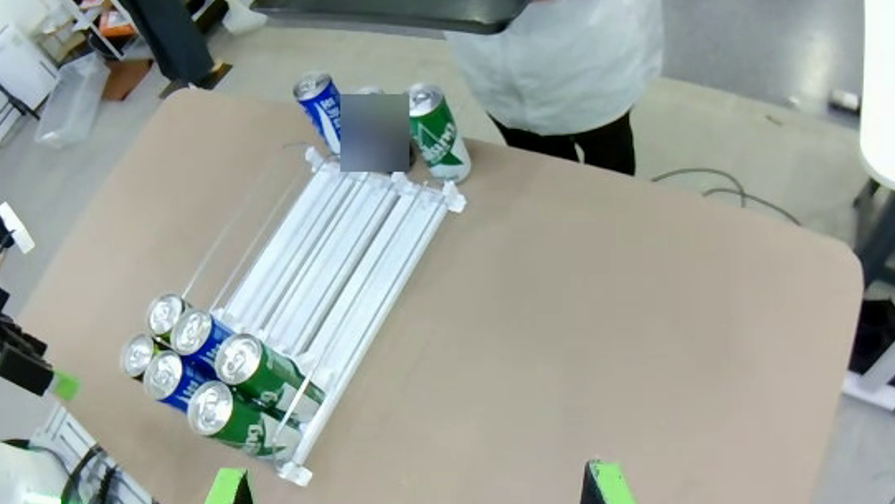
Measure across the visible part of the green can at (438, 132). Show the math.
Physical size ~ 5.0 cm
Opposite edges: (416, 142), (456, 125)
Size in pixels = sqrt((456 - 416)**2 + (142 - 125)**2) = 43 px
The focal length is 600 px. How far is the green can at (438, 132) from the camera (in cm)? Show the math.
Depth = focal length * physical size / size in pixels = 600 * 5.0 / 43 = 69.8 cm
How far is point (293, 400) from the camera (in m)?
0.593
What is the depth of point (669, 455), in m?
0.514
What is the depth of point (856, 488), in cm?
116.2
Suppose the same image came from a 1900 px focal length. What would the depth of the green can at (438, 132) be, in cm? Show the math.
Depth = focal length * physical size / size in pixels = 1900 * 5.0 / 43 = 220.9 cm
